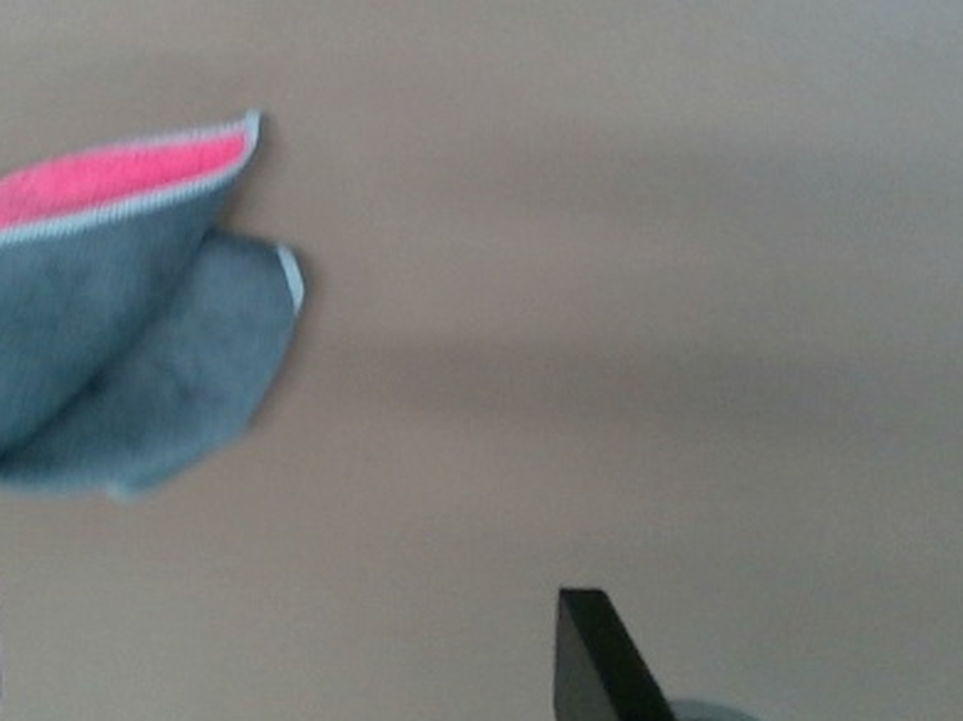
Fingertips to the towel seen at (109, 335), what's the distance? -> around 235 millimeters
